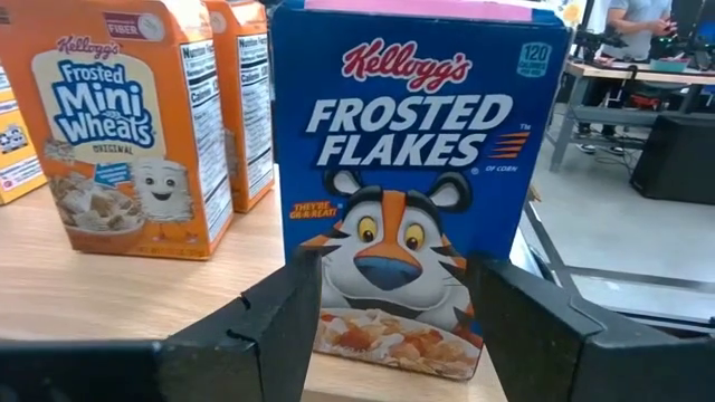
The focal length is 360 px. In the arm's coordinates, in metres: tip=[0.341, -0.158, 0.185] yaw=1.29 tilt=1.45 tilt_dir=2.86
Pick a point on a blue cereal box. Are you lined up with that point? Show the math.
Blue cereal box: at (416, 94)
Where the gripper would land if lowered vertically: (399, 262)
Offset right in the picture ≈ 0.001 m
Offset up in the picture ≈ 0.003 m
Picture right, in the arm's axes = (cos(yaw), sin(yaw)) = (cos(1.29), sin(1.29)) = (0.277, 0.961)
Picture up, in the arm's axes = (-sin(yaw), cos(yaw)) = (-0.961, 0.277)
Move = offset right × picture right + offset up × picture up = 0.001 × (0.277, 0.961) + 0.003 × (-0.961, 0.277) = (-0.003, 0.002) m
Goal = tip + move = (0.341, -0.158) + (-0.003, 0.002) = (0.338, -0.156) m
Length of the move = √((-0.003)² + 0.002²) = 0.004 m
Lined up (within 0.02 m)? 0.004 < 0.02, so yes
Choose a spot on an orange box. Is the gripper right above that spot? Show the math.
Orange box: at (110, 60)
Where the gripper would land if lowered vertically: (399, 262)
Offset right in the picture ≈ -0.116 m
Offset up in the picture ≈ 0.069 m
Picture right, in the arm's axes = (cos(yaw), sin(yaw)) = (cos(1.29), sin(1.29)) = (0.277, 0.961)
Picture up, in the arm's axes = (-sin(yaw), cos(yaw)) = (-0.961, 0.277)
Move = offset right × picture right + offset up × picture up = -0.116 × (0.277, 0.961) + 0.069 × (-0.961, 0.277) = (-0.098, -0.092) m
Goal = tip + move = (0.341, -0.158) + (-0.098, -0.092) = (0.243, -0.250) m
Length of the move = √((-0.098)² + (-0.092)²) = 0.134 m
Lined up (within 0.02 m)? 0.134 ≥ 0.02, so no
